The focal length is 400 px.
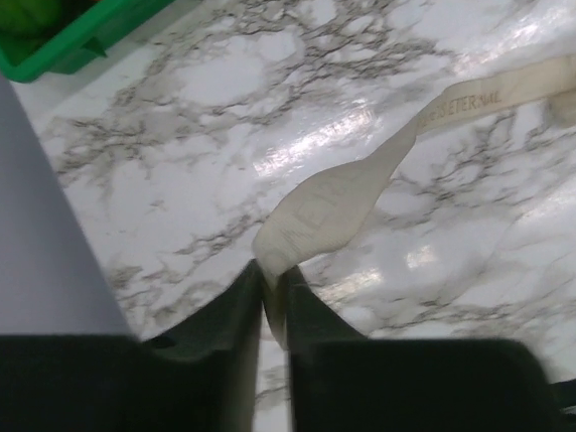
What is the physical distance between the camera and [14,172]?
0.38 meters

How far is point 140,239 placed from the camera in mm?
380

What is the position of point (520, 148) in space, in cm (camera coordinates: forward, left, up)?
(30.2, -17.9, 5.2)

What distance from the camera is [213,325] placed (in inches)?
3.35

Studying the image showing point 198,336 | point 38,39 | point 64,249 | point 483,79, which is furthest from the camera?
point 64,249

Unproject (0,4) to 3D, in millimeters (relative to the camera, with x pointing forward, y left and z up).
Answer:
(283, 207, 153)

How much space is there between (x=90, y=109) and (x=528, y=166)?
383mm

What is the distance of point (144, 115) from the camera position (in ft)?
1.18

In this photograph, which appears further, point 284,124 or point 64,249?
point 64,249

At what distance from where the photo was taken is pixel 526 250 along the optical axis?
12.32 inches

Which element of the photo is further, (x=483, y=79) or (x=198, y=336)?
(x=483, y=79)

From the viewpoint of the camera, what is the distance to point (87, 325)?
39.0cm

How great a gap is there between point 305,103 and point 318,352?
31.3 cm

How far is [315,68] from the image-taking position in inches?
12.70

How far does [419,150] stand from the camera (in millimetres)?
317

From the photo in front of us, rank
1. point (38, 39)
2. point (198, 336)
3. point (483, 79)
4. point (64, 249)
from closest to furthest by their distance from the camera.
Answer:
point (198, 336)
point (483, 79)
point (38, 39)
point (64, 249)

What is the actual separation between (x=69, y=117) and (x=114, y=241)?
12.5cm

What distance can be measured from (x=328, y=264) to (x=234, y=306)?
0.26m

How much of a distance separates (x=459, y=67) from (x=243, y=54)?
0.571 feet

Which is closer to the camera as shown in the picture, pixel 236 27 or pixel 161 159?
pixel 236 27

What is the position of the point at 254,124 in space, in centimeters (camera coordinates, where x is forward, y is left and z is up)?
(34.0, 2.9, 7.9)

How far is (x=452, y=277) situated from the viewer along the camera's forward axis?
0.33 meters

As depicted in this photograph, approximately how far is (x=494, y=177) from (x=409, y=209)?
70mm
